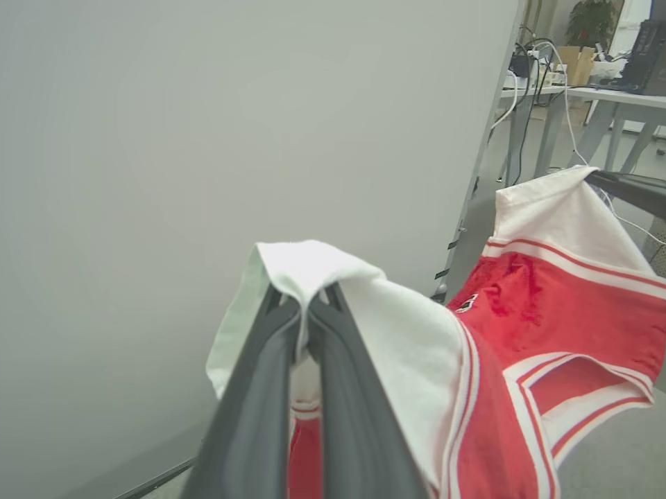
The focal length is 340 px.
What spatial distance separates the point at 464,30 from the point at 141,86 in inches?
21.48

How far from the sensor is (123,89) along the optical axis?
0.325 meters

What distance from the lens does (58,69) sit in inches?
11.16

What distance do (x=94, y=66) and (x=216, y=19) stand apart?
14.0cm

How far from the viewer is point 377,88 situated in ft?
1.755

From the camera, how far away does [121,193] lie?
0.373m

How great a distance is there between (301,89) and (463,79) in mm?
357

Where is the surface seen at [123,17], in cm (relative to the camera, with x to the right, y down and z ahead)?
(-20.5, -23.0, 29.7)

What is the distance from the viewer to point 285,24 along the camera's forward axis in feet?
1.317

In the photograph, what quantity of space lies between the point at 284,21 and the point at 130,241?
1.109 ft

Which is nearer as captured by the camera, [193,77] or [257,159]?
[193,77]

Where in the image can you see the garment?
(547, 326)

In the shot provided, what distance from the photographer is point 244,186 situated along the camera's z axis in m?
0.469

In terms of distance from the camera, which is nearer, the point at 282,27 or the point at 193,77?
the point at 193,77

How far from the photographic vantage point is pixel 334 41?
1.486 feet

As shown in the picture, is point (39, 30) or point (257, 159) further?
point (257, 159)

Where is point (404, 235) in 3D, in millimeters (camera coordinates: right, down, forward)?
(155, -31, 767)

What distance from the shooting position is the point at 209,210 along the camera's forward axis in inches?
17.82
